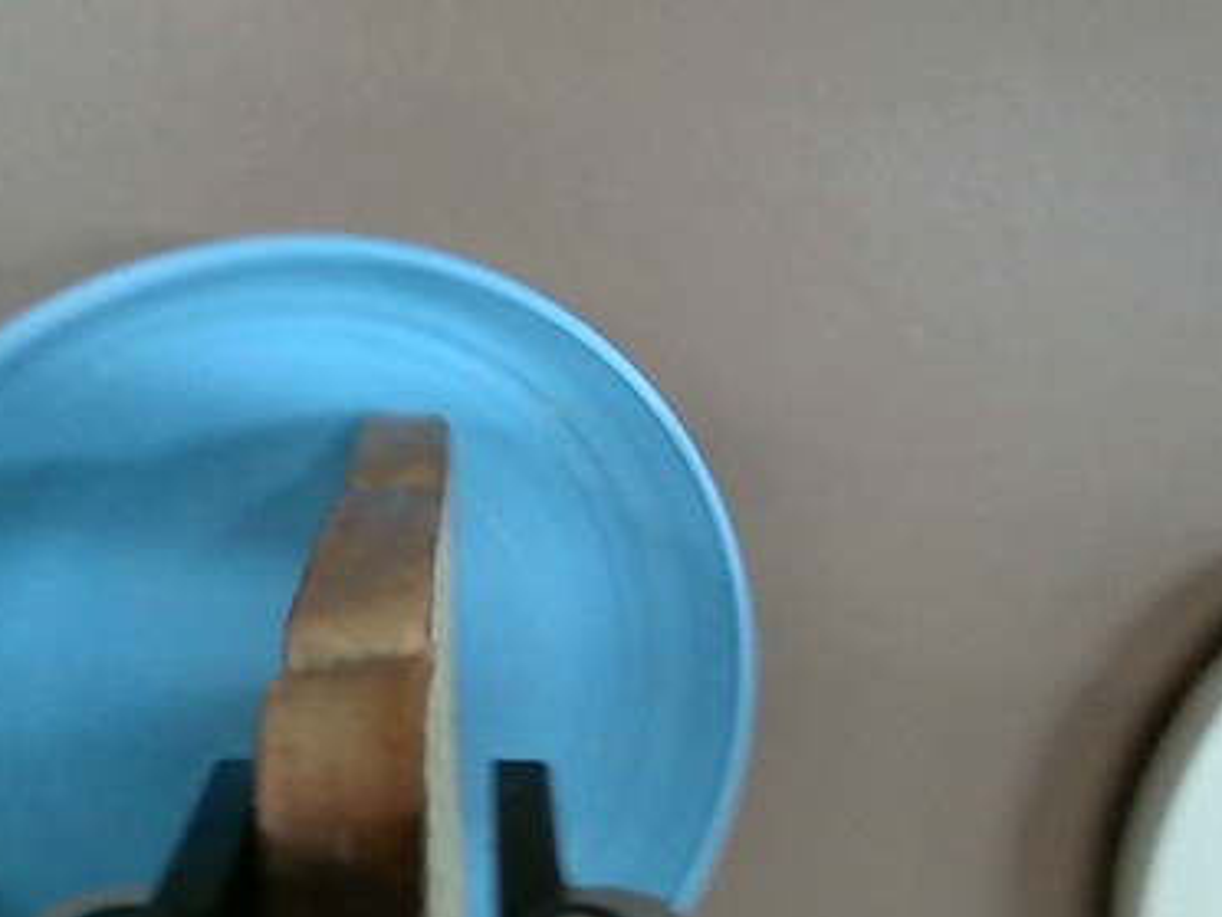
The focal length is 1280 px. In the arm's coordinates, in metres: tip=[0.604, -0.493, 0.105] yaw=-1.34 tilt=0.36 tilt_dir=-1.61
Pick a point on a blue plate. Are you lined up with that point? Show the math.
Blue plate: pixel (24, 635)
Spot straight below the gripper: (381, 833)
Offset right in the image ≈ -0.042 m
Offset up in the image ≈ -0.005 m (as if seen from straight overhead; perspective puts the point's pixel above the landing spot)
Image right, in the arm's axes = (cos(yaw), sin(yaw)) = (cos(-1.34), sin(-1.34)) = (0.229, -0.973)
Image up, in the arm's axes = (-sin(yaw), cos(yaw)) = (0.973, 0.229)
Move = offset right × image right + offset up × image up = -0.042 × (0.229, -0.973) + (-0.005) × (0.973, 0.229) = (-0.014, 0.040) m
Goal = tip + move = (0.604, -0.493) + (-0.014, 0.040) = (0.590, -0.453) m
Length of the move = √((-0.014)² + 0.040²) = 0.042 m
Lined up (within 0.02 m)? 0.042 ≥ 0.02, so no
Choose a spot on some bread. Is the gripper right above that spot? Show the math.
Bread: pixel (359, 724)
Spot straight below the gripper: (381, 833)
Offset right in the image ≈ -0.009 m
Offset up in the image ≈ 0.029 m
Image right, in the arm's axes = (cos(yaw), sin(yaw)) = (cos(-1.34), sin(-1.34)) = (0.229, -0.973)
Image up, in the arm's axes = (-sin(yaw), cos(yaw)) = (0.973, 0.229)
Move = offset right × image right + offset up × image up = -0.009 × (0.229, -0.973) + 0.029 × (0.973, 0.229) = (0.026, 0.015) m
Goal = tip + move = (0.604, -0.493) + (0.026, 0.015) = (0.630, -0.478) m
Length of the move = √(0.026² + 0.015²) = 0.030 m
Lined up (within 0.02 m)? 0.030 ≥ 0.02, so no
